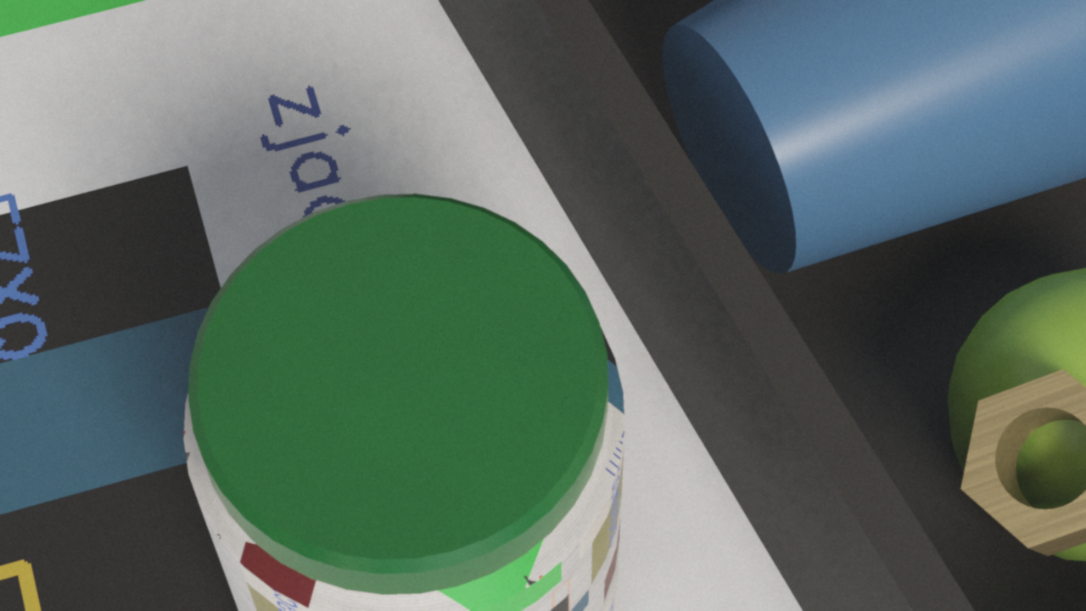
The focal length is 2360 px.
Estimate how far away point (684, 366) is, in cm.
54.7
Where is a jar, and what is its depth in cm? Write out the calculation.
Position in the image: (407, 417)
Opposite edges: (186, 402), (623, 402)
Size in pixels = 623 - 186 = 437 px
Real size ≈ 8.4 cm
Distance = focal length × real size / size in pixels = 2360 × 8.4 / 437 = 45.4 cm
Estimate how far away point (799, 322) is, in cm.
57.3
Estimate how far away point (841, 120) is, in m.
0.515
